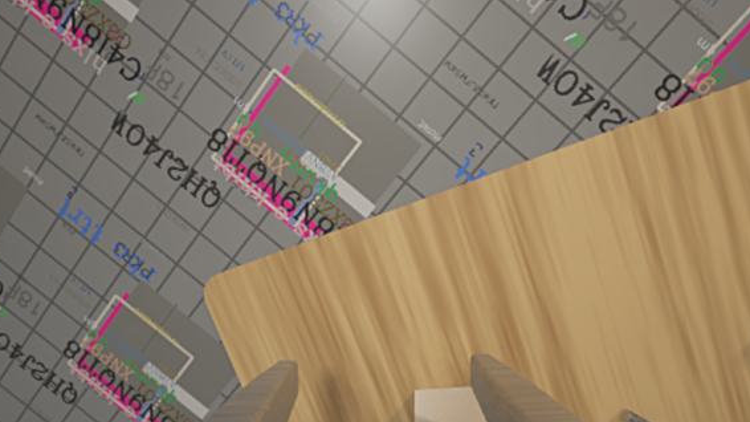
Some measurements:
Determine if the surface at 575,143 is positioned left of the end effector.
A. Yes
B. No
B
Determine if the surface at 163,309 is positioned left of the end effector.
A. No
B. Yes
B
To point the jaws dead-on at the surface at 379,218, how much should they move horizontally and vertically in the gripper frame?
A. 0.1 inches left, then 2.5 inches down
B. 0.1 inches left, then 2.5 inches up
B
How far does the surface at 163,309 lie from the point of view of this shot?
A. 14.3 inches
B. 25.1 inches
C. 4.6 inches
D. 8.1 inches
D
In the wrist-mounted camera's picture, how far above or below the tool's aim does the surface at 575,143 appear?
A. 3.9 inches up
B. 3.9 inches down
A
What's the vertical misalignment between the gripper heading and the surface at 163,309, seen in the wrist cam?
0.4 inches up.
